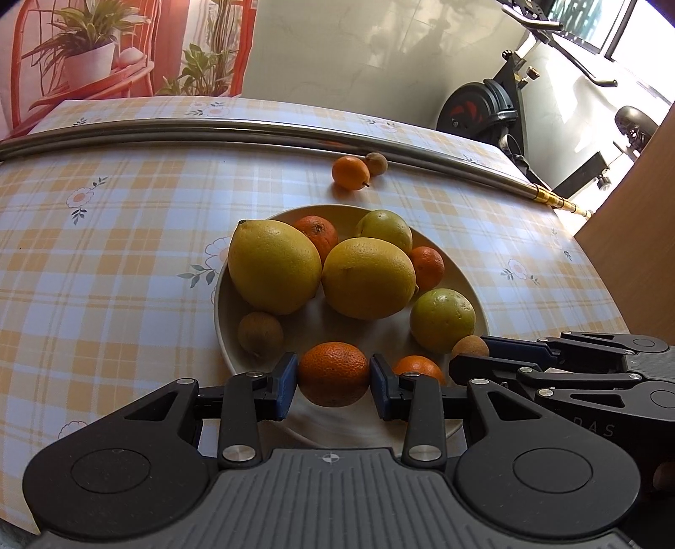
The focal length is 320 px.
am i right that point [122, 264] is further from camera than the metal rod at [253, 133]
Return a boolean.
False

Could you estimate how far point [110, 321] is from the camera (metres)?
0.17 metres

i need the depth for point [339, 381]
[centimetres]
13 centimetres

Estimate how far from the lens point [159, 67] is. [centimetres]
61 centimetres

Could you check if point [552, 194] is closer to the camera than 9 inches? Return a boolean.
False

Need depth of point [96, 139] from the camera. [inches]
10 inches

